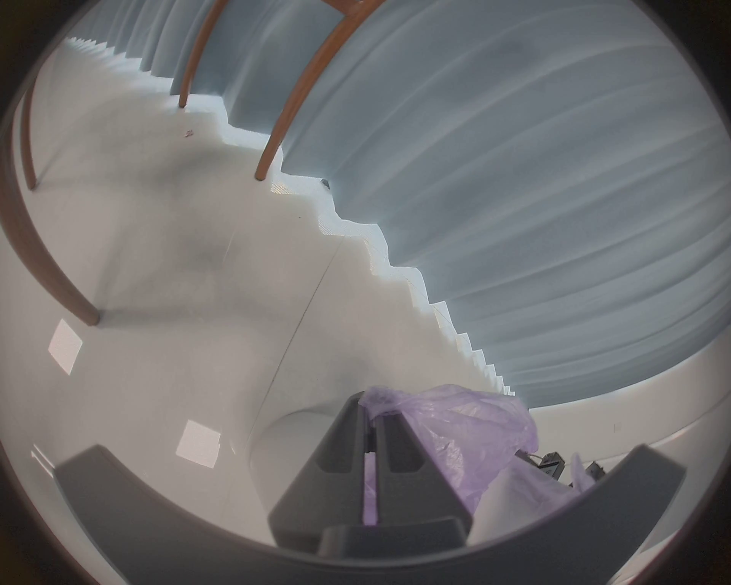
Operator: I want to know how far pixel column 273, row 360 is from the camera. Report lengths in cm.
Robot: About 30.4 centimeters from the camera.
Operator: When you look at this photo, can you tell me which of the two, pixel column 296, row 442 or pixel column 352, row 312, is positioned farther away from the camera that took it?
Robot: Pixel column 352, row 312 is further away.
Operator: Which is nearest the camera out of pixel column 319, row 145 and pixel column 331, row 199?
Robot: Going with pixel column 319, row 145.
